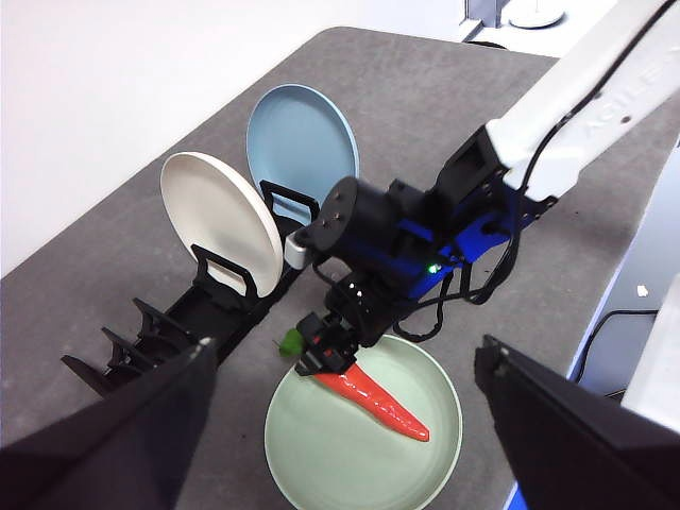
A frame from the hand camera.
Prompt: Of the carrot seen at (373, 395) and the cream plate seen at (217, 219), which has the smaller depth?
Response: The carrot.

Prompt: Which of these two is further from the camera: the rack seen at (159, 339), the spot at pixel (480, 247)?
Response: The rack seen at (159, 339).

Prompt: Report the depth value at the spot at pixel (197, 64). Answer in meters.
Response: Approx. 0.912 m.

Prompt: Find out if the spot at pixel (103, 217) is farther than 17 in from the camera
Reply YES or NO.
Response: YES.

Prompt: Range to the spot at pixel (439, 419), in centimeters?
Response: Approx. 48.4 cm.

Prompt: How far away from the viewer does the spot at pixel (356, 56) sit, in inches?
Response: Approx. 41.2 in.

